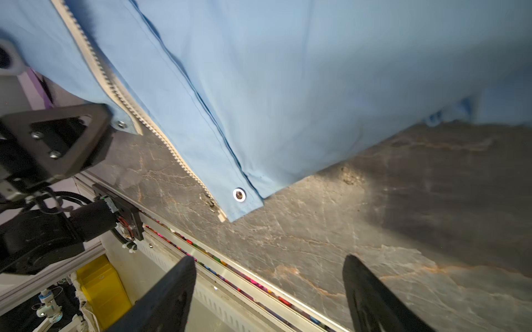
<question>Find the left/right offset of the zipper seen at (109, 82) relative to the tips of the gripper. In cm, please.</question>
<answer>13.0 cm left.</answer>
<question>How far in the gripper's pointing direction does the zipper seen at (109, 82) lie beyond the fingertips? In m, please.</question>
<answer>0.105 m.</answer>
